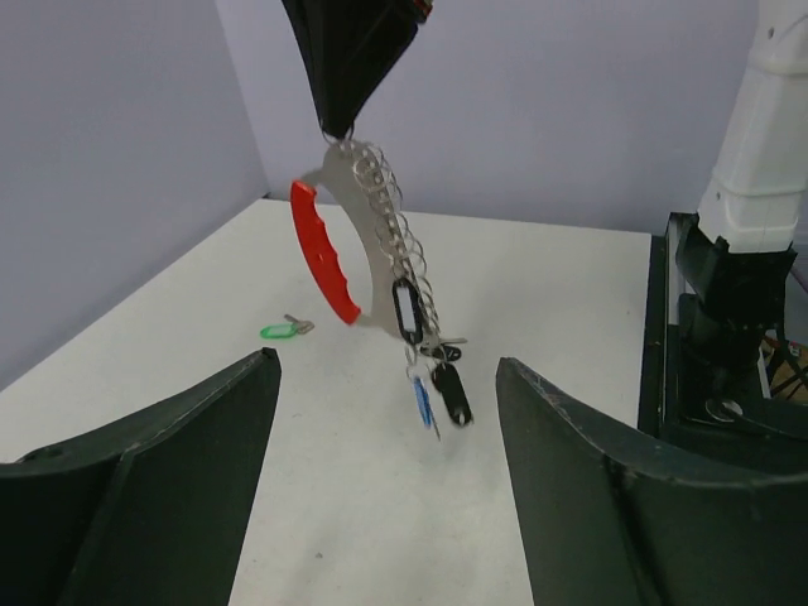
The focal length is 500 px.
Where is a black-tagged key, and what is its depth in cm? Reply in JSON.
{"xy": [405, 293], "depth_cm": 33.9}
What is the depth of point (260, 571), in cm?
38.7
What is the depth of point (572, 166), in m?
0.74
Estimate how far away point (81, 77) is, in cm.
63.3
